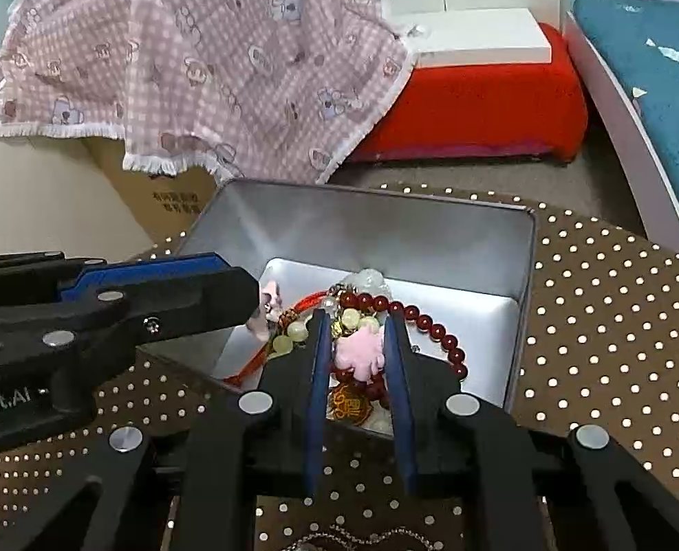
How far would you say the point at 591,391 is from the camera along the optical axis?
0.163m

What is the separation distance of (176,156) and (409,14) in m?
0.921

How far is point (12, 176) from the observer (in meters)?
0.691

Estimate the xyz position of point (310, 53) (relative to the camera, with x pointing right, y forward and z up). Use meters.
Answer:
(-0.074, 0.926, 0.532)

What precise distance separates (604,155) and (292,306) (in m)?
1.295

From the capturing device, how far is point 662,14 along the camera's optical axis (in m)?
0.784

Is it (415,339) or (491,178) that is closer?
(415,339)

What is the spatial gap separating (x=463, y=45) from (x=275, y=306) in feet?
3.301

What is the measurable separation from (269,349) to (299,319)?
0.073 ft

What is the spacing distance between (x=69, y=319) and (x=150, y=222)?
1.116 meters

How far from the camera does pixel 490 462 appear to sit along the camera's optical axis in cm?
6.7

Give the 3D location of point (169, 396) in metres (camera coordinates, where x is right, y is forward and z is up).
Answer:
(-0.092, 0.213, -0.068)

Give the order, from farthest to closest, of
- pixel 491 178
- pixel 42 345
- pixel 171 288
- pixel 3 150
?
pixel 491 178 → pixel 3 150 → pixel 171 288 → pixel 42 345

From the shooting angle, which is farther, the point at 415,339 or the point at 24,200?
the point at 24,200

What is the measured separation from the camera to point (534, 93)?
37.02 inches

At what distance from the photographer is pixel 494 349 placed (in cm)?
18.7

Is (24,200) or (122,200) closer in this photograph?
(24,200)

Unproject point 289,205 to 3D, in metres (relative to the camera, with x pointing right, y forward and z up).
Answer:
(-0.023, 0.195, 0.033)

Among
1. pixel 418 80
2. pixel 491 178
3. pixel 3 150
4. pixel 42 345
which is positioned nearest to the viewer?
pixel 42 345

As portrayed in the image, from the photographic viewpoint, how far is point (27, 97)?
2.168 feet

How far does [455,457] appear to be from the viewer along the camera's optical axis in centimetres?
7.4

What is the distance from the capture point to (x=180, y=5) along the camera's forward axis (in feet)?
1.822

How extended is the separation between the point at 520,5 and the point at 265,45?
0.837 metres
